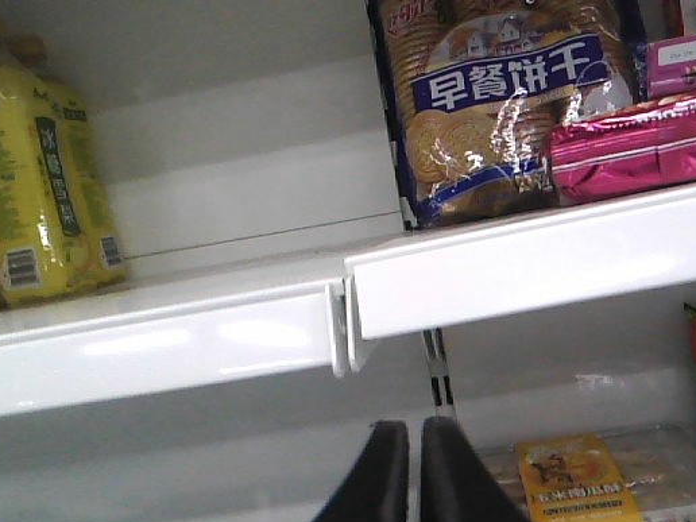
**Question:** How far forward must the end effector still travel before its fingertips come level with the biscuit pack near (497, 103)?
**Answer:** 0.402 m

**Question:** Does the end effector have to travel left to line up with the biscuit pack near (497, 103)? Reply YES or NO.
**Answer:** NO

